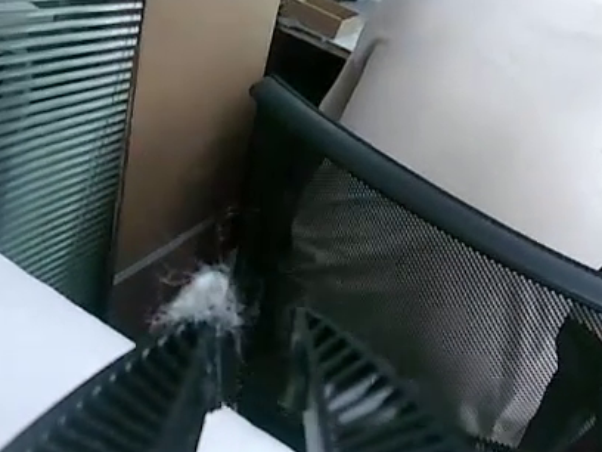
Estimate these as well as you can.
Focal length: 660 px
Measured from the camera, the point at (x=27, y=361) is 44.6 centimetres away.
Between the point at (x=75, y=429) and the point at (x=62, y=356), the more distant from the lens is the point at (x=62, y=356).
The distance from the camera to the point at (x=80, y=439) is 9.3 centimetres.
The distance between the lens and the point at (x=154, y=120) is 122.7 centimetres.
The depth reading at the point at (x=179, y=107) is 127.5 centimetres.
